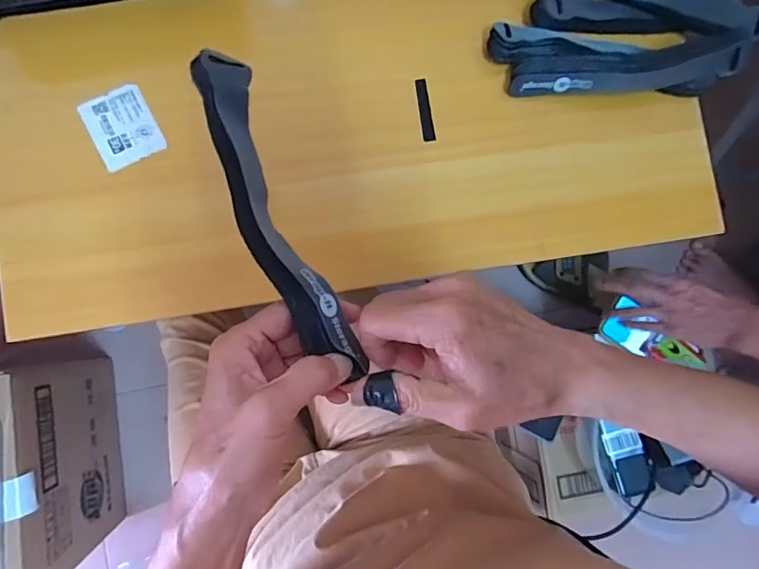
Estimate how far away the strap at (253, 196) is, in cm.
25.4
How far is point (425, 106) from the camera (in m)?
0.390
